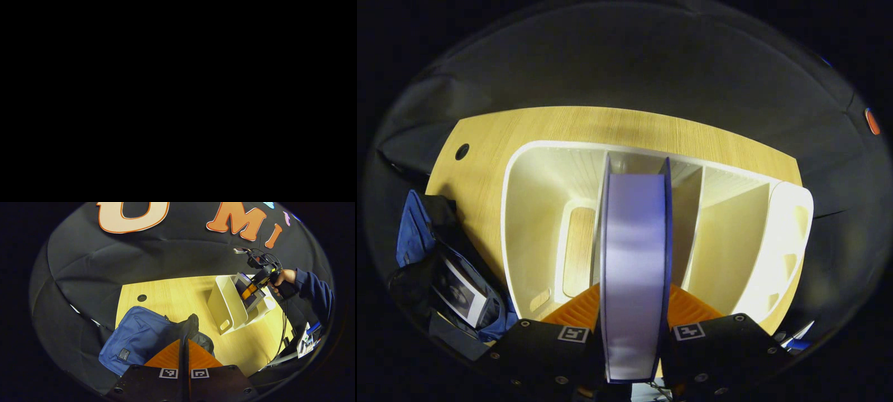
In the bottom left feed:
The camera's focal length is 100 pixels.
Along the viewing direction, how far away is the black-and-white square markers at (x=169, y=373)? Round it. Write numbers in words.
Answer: six centimetres
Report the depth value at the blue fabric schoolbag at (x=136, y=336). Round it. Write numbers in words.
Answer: thirty-four centimetres
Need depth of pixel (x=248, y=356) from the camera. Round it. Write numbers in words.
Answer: thirty-seven centimetres
